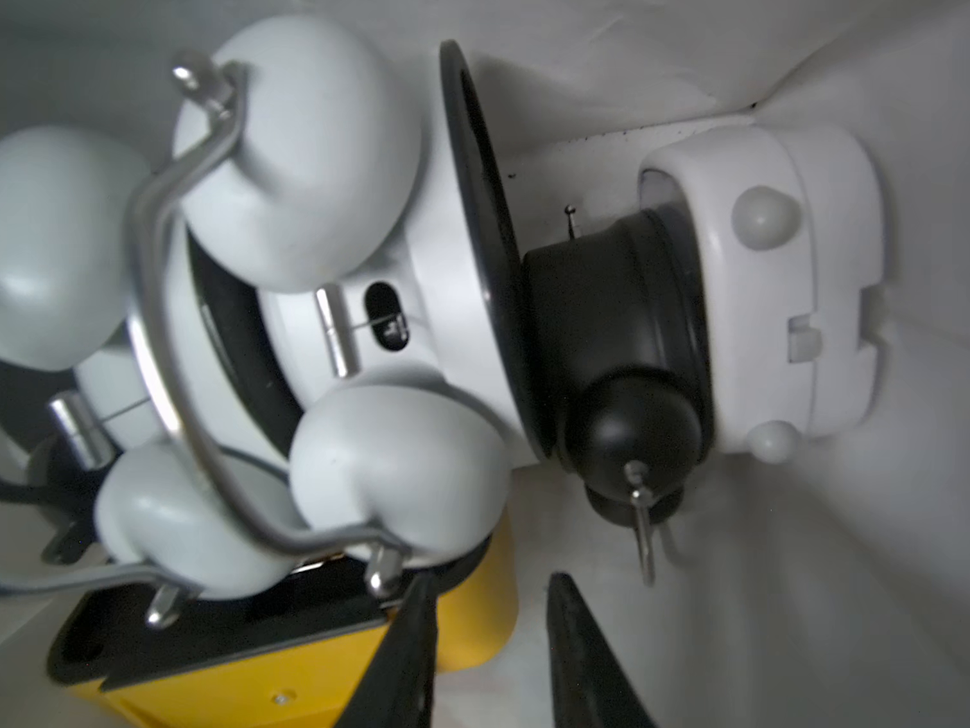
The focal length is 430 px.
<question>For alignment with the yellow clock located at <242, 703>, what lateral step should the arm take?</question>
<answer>7.1 cm to the left or so.</answer>
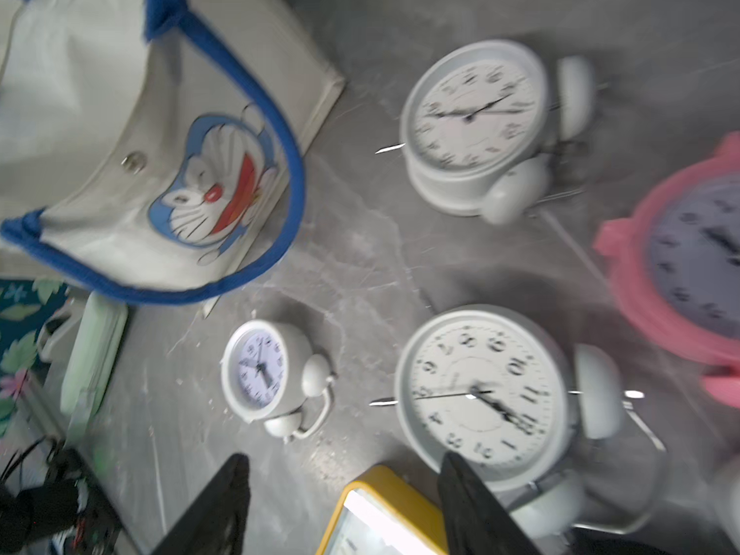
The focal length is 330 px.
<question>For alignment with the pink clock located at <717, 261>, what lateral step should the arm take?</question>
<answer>20.0 cm to the right or so.</answer>
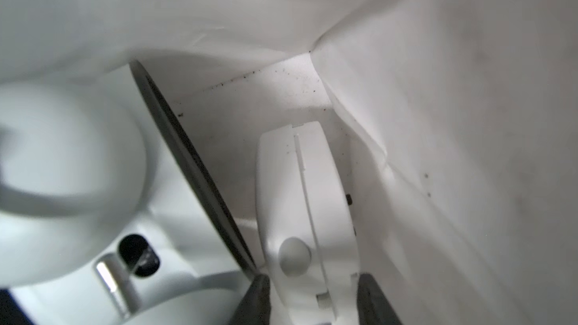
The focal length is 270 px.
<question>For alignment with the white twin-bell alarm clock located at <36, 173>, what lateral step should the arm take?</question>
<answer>6.9 cm to the left or so.</answer>
